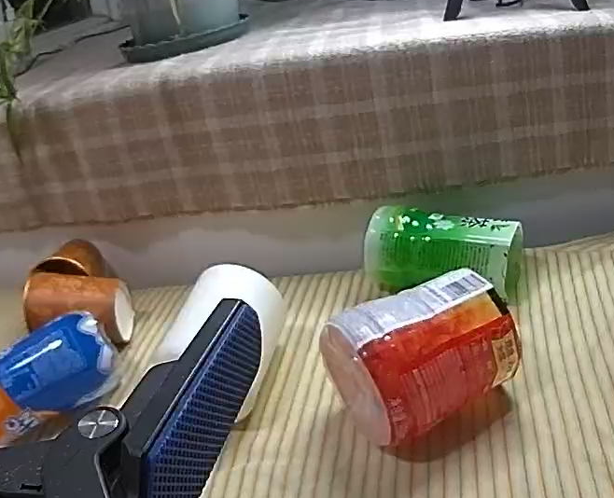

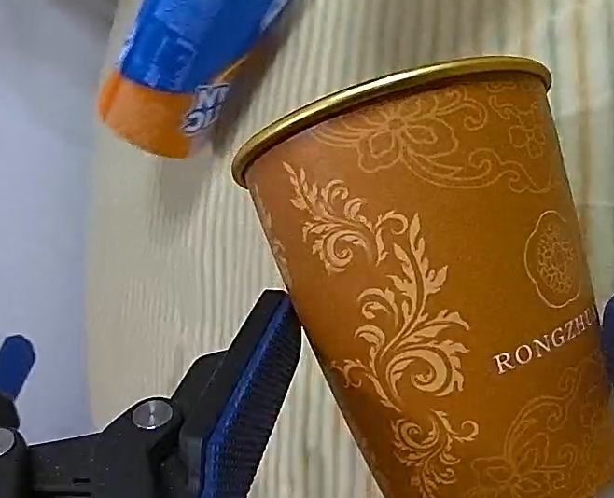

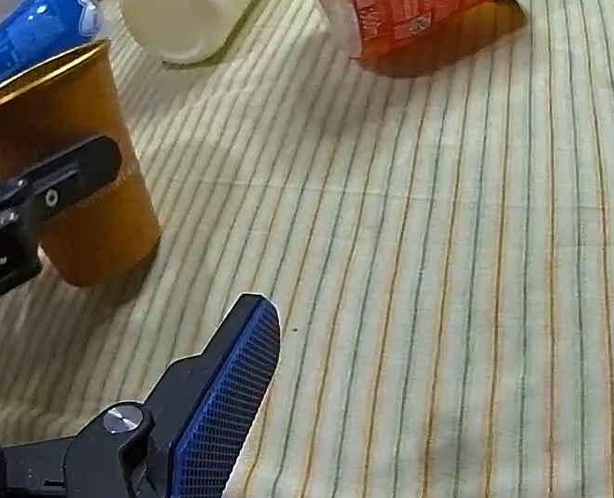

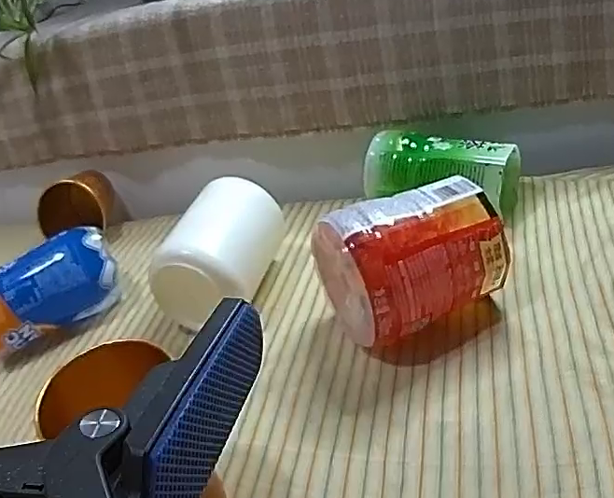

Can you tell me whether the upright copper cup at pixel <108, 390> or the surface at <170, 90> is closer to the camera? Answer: The upright copper cup at pixel <108, 390>.
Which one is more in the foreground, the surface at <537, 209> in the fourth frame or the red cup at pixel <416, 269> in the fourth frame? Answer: The red cup at pixel <416, 269> in the fourth frame.
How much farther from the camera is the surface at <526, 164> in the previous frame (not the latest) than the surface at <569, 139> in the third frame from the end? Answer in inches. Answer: 2.5 inches.
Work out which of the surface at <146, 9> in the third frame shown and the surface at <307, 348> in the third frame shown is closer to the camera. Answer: The surface at <307, 348> in the third frame shown.
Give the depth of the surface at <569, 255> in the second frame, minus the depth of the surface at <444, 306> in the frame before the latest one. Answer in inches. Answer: -3.5 inches.
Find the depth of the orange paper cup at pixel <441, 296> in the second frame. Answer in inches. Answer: 3.6 inches.
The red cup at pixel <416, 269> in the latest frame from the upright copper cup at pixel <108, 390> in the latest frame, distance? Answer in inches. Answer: 6.8 inches.
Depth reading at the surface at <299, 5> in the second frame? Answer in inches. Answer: 9.8 inches.
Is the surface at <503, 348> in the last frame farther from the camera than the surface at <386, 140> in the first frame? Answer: No.
